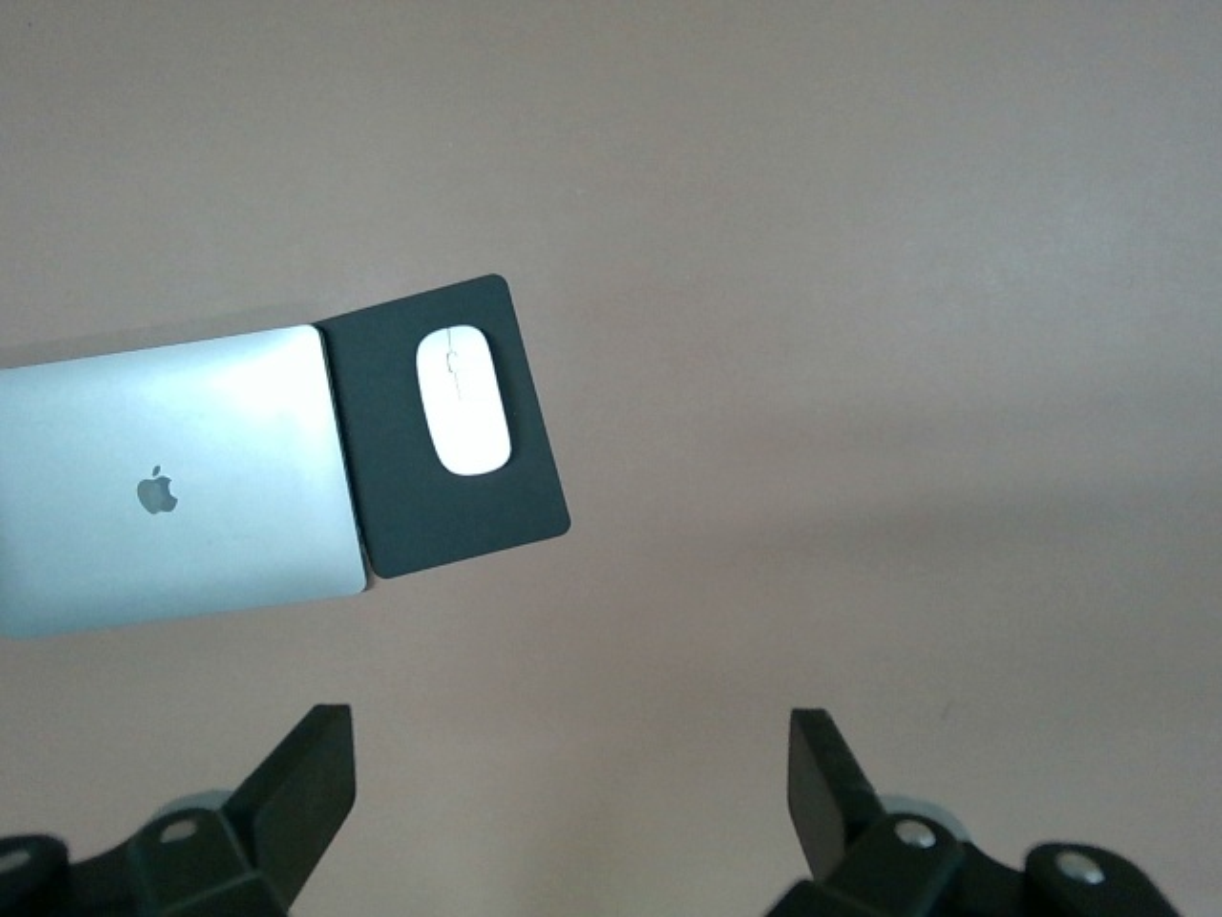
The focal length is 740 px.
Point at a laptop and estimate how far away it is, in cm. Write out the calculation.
Location: (176, 482)
Opposite edges: (147, 350), (185, 616)
Size in the image = √((185 - 147)² + (616 - 350)²) = 269 px
Actual size ≈ 21.1 cm
Depth = focal length · actual size / size in the image = 740 · 21.1 / 269 = 58.0 cm
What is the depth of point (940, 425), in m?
0.57
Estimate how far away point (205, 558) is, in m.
0.58
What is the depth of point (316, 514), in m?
0.58
